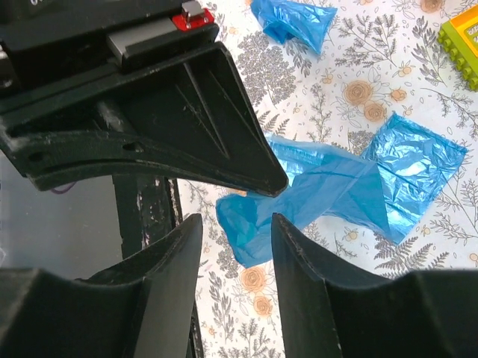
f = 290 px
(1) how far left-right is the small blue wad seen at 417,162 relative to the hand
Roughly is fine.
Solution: 0.24 m right
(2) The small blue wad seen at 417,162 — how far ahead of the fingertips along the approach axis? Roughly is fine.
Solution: 0.19 m
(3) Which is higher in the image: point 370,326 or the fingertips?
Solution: the fingertips
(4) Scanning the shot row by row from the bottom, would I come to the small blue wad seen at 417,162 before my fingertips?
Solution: no
